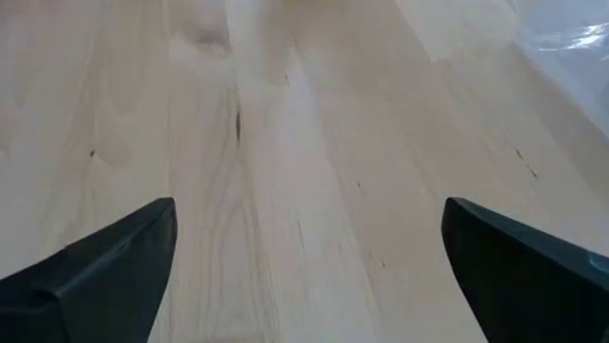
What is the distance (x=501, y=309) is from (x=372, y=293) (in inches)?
4.39

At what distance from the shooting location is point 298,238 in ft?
0.694

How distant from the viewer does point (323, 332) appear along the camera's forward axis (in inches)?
7.30

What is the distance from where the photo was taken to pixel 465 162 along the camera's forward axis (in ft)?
0.812

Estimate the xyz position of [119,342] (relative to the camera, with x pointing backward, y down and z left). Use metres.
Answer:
(-0.074, 0.032, 0.034)

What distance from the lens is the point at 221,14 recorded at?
1.051ft

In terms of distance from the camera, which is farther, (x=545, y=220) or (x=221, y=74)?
(x=221, y=74)

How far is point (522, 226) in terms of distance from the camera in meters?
0.092

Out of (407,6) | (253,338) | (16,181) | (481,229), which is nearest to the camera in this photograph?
(481,229)

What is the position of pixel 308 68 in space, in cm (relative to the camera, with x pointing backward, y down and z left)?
(-28.8, -7.3, -0.2)

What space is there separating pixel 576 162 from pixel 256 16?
0.796ft

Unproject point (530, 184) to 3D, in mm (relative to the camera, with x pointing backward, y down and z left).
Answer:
(-241, 7, -128)

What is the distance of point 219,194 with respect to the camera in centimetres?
22.3

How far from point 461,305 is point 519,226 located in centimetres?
12.0

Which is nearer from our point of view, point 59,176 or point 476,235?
point 476,235

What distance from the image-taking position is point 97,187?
0.219 meters

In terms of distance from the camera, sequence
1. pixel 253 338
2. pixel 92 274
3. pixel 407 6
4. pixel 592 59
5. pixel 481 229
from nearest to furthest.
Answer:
pixel 92 274 < pixel 481 229 < pixel 253 338 < pixel 592 59 < pixel 407 6

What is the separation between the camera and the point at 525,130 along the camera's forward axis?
0.266 metres

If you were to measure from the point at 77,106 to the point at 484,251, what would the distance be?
25.4 centimetres

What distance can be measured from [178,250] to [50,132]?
0.120 meters

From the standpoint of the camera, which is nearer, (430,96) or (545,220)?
(545,220)

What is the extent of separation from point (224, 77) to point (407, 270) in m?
0.171

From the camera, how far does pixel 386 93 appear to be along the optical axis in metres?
0.277
